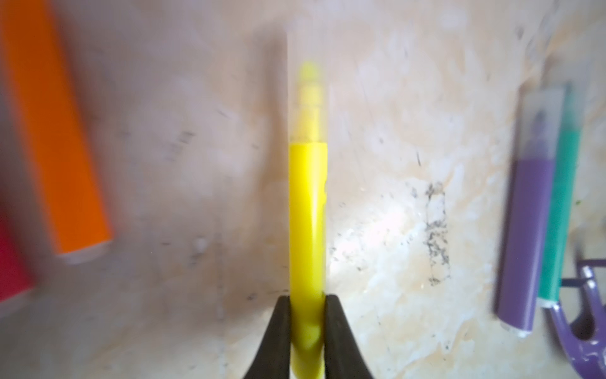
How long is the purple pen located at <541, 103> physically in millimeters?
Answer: At full length, the purple pen located at <541, 103> measures close to 138 millimeters.
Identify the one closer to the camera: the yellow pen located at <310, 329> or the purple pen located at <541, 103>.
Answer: Depth-wise, of the yellow pen located at <310, 329> and the purple pen located at <541, 103>, the nearer is the yellow pen.
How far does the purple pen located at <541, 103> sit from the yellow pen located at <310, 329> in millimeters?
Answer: The segment joining the yellow pen located at <310, 329> and the purple pen located at <541, 103> has a length of 175 millimeters.
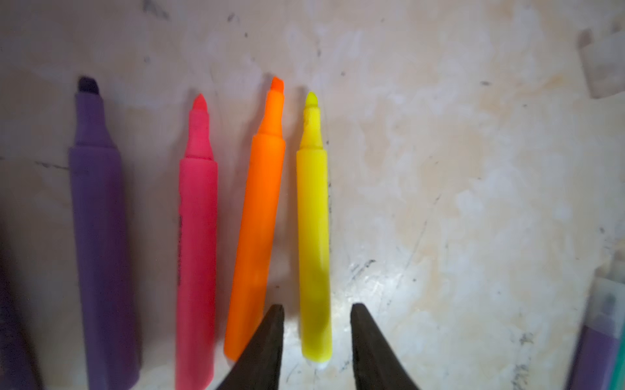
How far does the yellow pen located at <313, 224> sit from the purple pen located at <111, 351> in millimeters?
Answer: The segment joining the purple pen located at <111, 351> and the yellow pen located at <313, 224> has a length of 92 millimeters.
